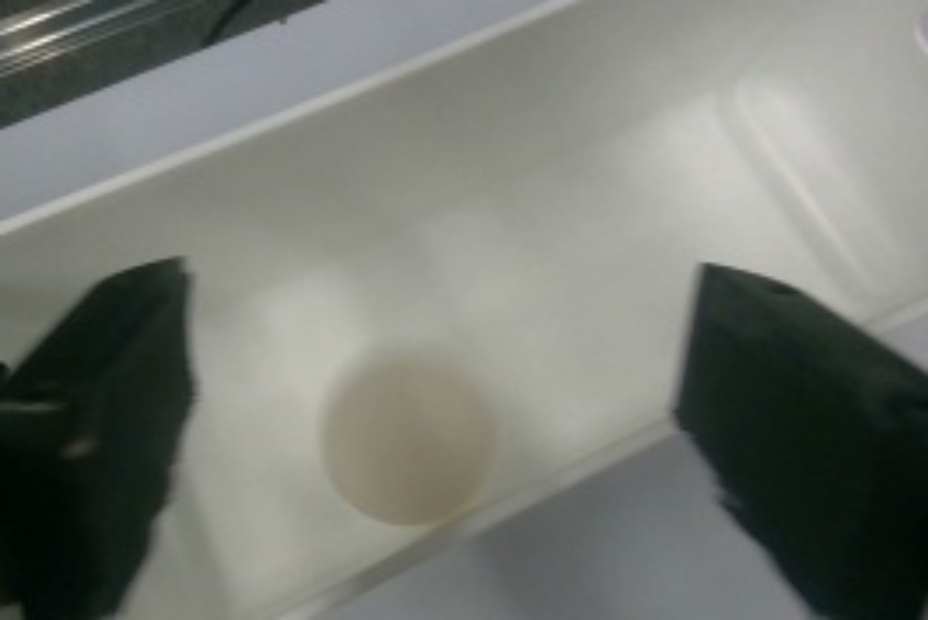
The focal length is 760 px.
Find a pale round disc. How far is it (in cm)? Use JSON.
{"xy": [407, 439], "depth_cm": 23.4}
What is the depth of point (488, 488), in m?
0.226
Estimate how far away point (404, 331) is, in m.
0.245
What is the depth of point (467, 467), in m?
0.230
